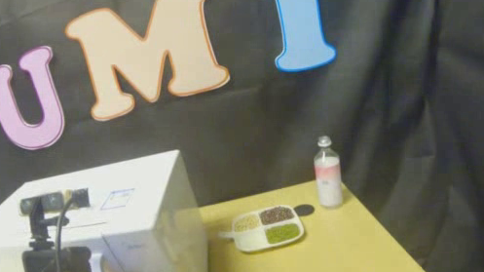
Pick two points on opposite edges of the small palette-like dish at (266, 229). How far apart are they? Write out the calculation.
Physical size: about 18.2 cm
Opposite edges: (225, 238), (301, 220)
Size in pixels = sqrt((301 - 225)^2 + (238 - 220)^2) = 78 px
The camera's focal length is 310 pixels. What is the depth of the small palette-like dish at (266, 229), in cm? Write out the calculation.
Distance = focal length * physical size / size in pixels = 310 * 18.2 / 78 = 72.3 cm
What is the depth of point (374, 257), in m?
0.550
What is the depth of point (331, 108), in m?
0.815
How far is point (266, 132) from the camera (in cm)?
81.9
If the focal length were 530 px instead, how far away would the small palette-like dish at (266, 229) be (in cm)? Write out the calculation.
Distance = focal length * physical size / size in pixels = 530 * 18.2 / 78 = 123.7 cm
